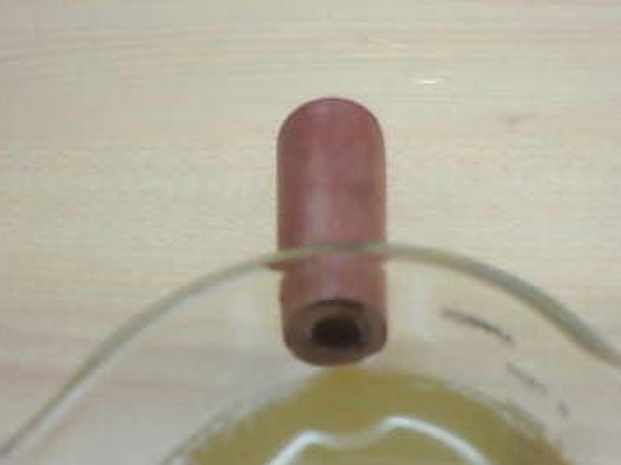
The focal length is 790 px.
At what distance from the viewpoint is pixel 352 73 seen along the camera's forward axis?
0.228 metres

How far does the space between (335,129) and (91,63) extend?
0.152 m

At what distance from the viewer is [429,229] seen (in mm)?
173

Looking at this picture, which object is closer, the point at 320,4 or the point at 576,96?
the point at 576,96

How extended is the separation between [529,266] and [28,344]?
0.103 meters

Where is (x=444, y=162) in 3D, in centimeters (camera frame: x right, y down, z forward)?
(3.3, -1.7, 19.0)

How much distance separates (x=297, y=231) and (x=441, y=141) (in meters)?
0.093

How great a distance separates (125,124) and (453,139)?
9.2 centimetres

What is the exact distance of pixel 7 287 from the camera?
18.0 cm

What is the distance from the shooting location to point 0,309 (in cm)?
17.5

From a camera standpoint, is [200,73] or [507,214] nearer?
[507,214]

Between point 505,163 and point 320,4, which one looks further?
point 320,4

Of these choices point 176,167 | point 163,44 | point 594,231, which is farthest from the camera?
point 163,44

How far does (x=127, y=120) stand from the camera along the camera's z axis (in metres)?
0.226

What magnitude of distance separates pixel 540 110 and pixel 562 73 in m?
0.019

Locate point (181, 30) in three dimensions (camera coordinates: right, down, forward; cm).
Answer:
(-4.2, -6.7, 26.4)

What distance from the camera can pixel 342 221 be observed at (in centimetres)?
11.6

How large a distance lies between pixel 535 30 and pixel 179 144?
0.360 ft

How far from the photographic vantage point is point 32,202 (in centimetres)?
20.3

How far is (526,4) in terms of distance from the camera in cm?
24.4

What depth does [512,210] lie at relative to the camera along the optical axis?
173mm

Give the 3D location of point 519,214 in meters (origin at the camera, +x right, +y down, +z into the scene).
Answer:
(0.046, -0.004, 0.171)

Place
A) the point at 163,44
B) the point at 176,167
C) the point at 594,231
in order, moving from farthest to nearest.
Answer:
the point at 163,44, the point at 176,167, the point at 594,231
